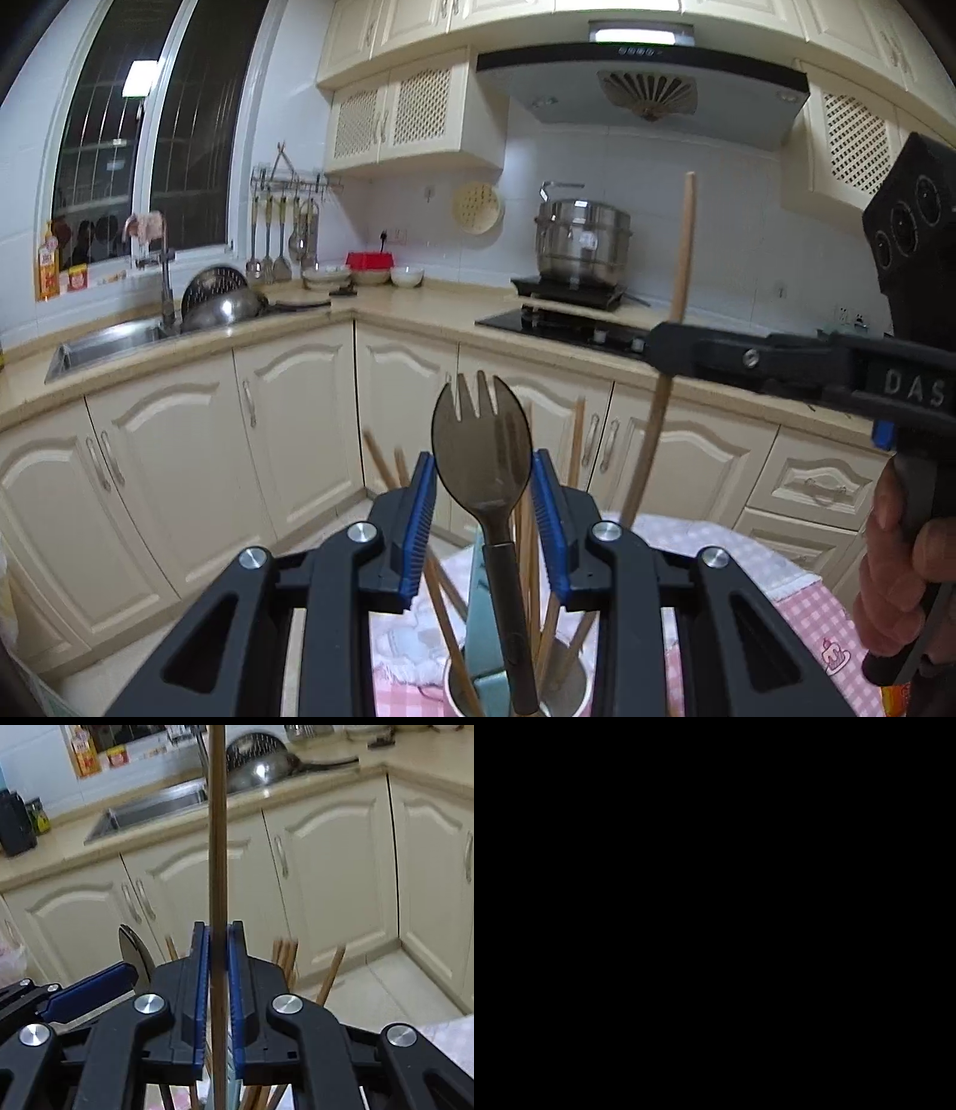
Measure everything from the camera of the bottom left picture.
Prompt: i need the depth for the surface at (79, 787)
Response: 140.9 cm

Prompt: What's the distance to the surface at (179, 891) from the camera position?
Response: 109.7 cm

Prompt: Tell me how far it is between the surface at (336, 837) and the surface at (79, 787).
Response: 107.9 cm

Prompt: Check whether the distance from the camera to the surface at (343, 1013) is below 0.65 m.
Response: no

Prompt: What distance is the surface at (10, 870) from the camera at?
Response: 104.2 cm

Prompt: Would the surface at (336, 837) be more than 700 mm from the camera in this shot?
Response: yes

